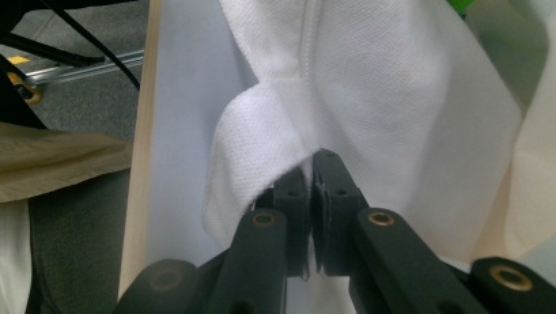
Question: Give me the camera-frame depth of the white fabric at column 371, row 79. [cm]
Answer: 12 centimeters

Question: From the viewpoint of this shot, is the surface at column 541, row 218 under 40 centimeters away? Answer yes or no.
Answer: yes

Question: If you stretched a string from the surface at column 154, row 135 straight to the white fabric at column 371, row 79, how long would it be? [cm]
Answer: 18 centimeters

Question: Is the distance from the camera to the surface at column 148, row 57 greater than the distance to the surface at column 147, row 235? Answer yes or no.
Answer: yes

